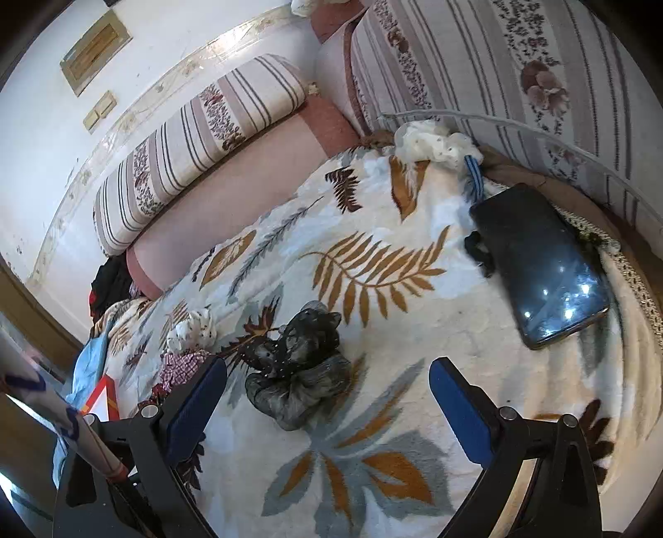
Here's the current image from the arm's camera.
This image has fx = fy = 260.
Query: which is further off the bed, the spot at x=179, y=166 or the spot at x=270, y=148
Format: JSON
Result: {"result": "spot at x=179, y=166"}
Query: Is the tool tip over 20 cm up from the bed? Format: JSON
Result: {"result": false}
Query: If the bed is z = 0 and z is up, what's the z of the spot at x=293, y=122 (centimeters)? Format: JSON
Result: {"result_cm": 13.8}
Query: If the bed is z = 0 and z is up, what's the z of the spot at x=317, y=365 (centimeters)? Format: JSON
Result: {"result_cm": 3.4}
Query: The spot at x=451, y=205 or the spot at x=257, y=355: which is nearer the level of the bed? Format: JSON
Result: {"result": "spot at x=451, y=205"}
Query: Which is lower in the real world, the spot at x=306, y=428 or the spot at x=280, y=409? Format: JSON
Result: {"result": "spot at x=306, y=428"}
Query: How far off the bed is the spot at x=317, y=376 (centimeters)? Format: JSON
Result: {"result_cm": 3.1}
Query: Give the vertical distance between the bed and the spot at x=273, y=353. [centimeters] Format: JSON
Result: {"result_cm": 4.8}
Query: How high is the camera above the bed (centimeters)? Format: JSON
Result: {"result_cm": 17.1}
